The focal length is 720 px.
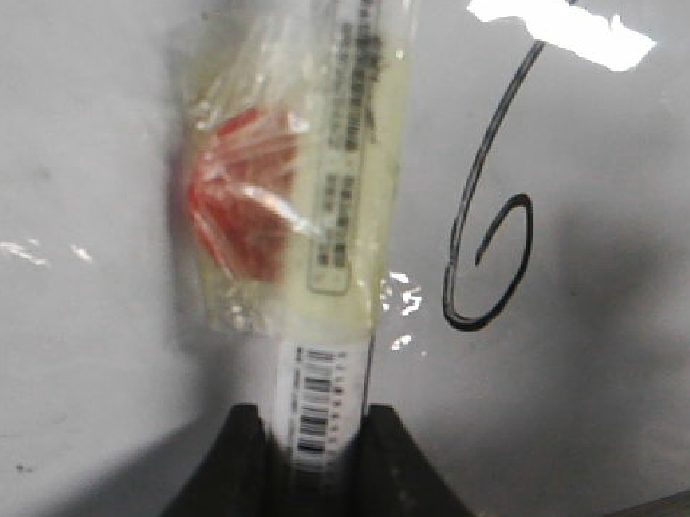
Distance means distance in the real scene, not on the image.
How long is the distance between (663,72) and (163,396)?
16.1 centimetres

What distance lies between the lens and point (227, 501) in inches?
3.26

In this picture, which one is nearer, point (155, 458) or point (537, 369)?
point (155, 458)

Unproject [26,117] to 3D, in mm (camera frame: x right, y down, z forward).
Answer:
(-41, -18, 91)

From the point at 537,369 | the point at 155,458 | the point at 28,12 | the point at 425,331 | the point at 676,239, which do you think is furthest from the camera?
the point at 676,239

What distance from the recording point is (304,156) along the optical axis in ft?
0.33

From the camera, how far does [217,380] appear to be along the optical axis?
11.8cm

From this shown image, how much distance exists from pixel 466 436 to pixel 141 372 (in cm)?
9.1

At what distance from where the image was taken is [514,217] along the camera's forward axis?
167mm

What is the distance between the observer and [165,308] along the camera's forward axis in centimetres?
10.9

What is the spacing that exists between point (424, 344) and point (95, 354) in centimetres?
7.5

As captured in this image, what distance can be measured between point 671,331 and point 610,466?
0.155 feet

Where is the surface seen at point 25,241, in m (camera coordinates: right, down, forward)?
(-0.042, -0.002, 0.094)

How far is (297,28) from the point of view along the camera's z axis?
10.9 centimetres

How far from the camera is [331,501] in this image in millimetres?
103

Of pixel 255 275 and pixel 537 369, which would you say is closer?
pixel 255 275

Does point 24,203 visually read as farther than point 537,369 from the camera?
No

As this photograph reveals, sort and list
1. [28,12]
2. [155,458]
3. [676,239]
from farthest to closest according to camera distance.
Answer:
[676,239], [155,458], [28,12]

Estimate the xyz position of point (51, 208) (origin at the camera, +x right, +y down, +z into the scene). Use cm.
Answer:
(-3.9, -0.7, 9.5)

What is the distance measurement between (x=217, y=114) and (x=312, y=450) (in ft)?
0.17

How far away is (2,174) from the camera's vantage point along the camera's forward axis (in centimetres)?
9.1

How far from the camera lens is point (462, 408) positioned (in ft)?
0.55

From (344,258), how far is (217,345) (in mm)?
31
